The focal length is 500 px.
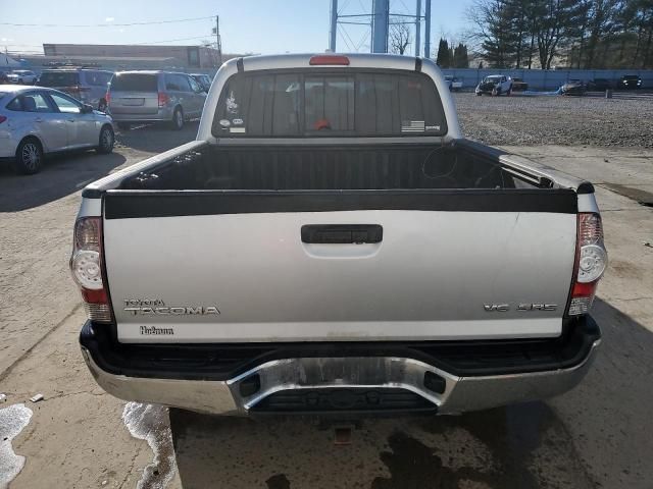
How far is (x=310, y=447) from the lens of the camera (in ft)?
8.99

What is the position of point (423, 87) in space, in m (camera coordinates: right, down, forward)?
(0.73, -1.18, 3.73)

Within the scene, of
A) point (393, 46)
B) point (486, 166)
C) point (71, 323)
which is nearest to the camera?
point (486, 166)

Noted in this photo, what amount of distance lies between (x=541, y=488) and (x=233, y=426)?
167 cm

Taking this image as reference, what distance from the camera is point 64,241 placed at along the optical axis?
6094 millimetres

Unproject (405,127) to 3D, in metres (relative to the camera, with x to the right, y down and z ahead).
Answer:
(0.60, -0.89, 3.79)

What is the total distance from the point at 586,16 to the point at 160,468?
253 feet

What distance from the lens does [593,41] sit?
2566 inches

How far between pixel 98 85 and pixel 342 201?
20.6 meters

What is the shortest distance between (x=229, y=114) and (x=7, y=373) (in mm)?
2398

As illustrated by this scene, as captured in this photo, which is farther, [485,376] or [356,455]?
[356,455]

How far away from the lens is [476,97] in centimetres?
4116

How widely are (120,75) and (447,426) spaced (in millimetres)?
15748

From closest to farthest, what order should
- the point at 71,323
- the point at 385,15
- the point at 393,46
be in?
the point at 71,323 → the point at 385,15 → the point at 393,46

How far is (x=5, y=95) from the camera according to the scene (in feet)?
30.6

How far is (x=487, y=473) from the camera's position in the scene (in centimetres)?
256

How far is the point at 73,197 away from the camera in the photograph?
27.2 feet

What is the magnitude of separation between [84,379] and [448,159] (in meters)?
3.01

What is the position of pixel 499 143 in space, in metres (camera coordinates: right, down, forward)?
(5.15, -3.02, 14.81)

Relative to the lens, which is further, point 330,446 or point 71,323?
point 71,323

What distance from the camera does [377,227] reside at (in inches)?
77.5

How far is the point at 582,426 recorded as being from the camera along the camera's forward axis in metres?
2.92

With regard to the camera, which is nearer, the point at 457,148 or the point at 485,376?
the point at 485,376
